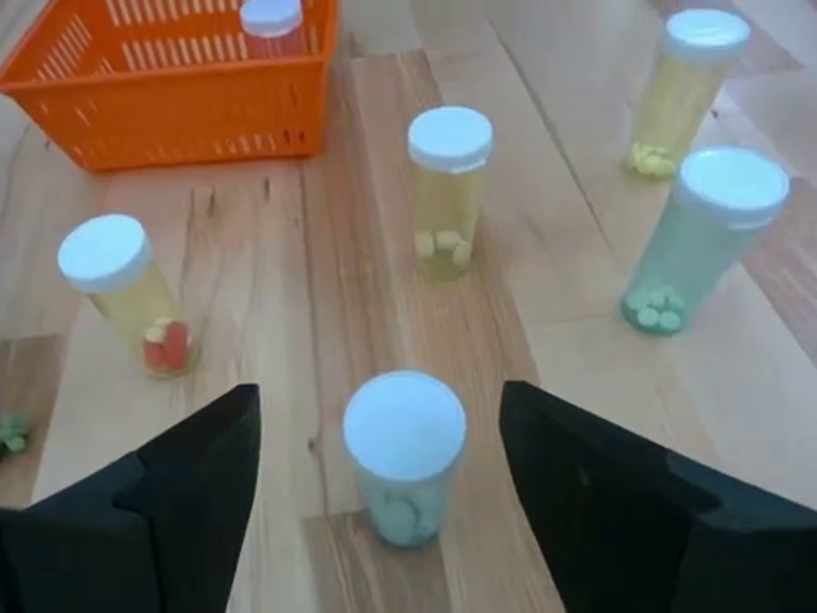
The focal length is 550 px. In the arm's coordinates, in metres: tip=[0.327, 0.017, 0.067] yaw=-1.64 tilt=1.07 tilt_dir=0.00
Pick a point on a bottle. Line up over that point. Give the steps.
Bottle: pixel (731, 188)
Spot straight below the gripper: (389, 429)
Error right in the picture ~ 0.096 m
Error up in the picture ~ 0.064 m
Picture right, in the arm's axes = (cos(yaw), sin(yaw)) = (cos(-1.64), sin(-1.64)) = (-0.069, -0.998)
Picture up, in the arm's axes = (-sin(yaw), cos(yaw)) = (0.998, -0.069)
Move = error right * picture right + error up * picture up = 0.096 * (-0.069, -0.998) + 0.064 * (0.998, -0.069) = (0.057, -0.100) m
Goal = tip + move = (0.327, 0.017) + (0.057, -0.100) = (0.384, -0.083) m
Length of the move = sqrt(0.057**2 + (-0.100)**2) = 0.115 m
Lined up before the move (within 0.02 m)? 0.115 >= 0.02, so no
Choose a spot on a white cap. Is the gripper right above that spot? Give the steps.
White cap: pixel (405, 424)
Spot straight below the gripper: (389, 429)
Error right in the picture ~ 0.003 m
Error up in the picture ~ 0.001 m
Picture right, in the arm's axes = (cos(yaw), sin(yaw)) = (cos(-1.64), sin(-1.64)) = (-0.069, -0.998)
Picture up, in the arm's axes = (-sin(yaw), cos(yaw)) = (0.998, -0.069)
Move = error right * picture right + error up * picture up = 0.003 * (-0.069, -0.998) + 0.001 * (0.998, -0.069) = (0.001, -0.003) m
Goal = tip + move = (0.327, 0.017) + (0.001, -0.003) = (0.328, 0.014) m
Length of the move = sqrt(0.001**2 + (-0.003)**2) = 0.003 m
Lined up (within 0.02 m)? 0.003 < 0.02, so yes
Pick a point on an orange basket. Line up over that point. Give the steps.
Orange basket: pixel (186, 104)
Spot straight below the gripper: (389, 429)
Error right in the picture ~ -0.080 m
Error up in the picture ~ 0.169 m
Picture right, in the arm's axes = (cos(yaw), sin(yaw)) = (cos(-1.64), sin(-1.64)) = (-0.069, -0.998)
Picture up, in the arm's axes = (-sin(yaw), cos(yaw)) = (0.998, -0.069)
Move = error right * picture right + error up * picture up = -0.080 * (-0.069, -0.998) + 0.169 * (0.998, -0.069) = (0.174, 0.068) m
Goal = tip + move = (0.327, 0.017) + (0.174, 0.068) = (0.501, 0.085) m
Length of the move = sqrt(0.174**2 + 0.068**2) = 0.187 m
Lined up before the move (within 0.02 m)? 0.187 >= 0.02, so no
